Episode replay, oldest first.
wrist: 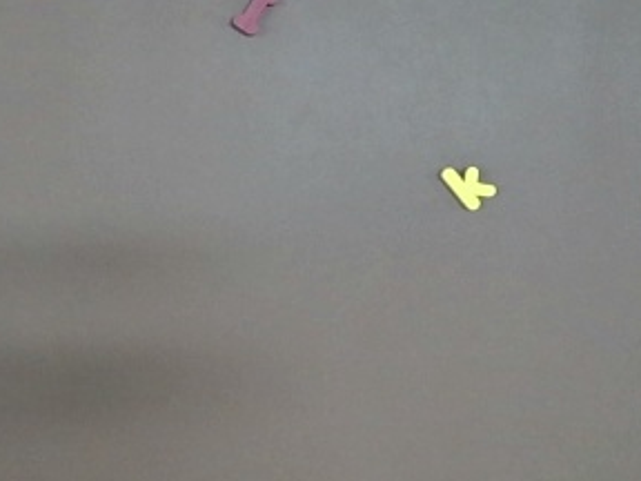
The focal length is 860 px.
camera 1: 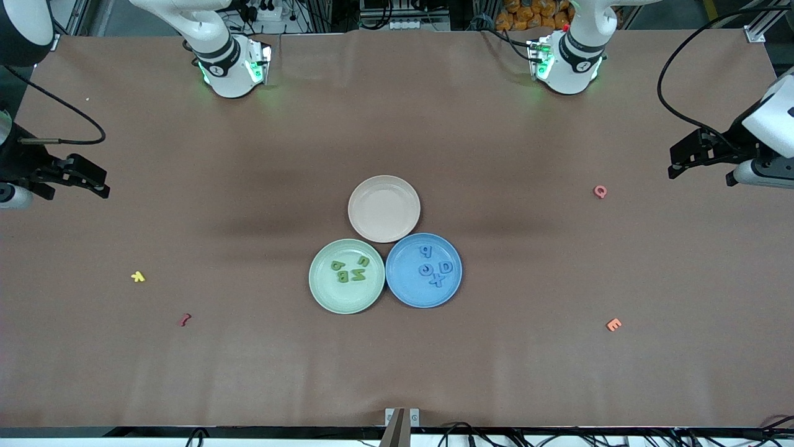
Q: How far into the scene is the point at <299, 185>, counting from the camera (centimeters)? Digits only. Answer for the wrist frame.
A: 57.0
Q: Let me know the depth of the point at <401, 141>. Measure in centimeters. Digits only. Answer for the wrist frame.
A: 57.4
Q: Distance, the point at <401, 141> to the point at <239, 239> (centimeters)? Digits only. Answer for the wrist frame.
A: 12.5
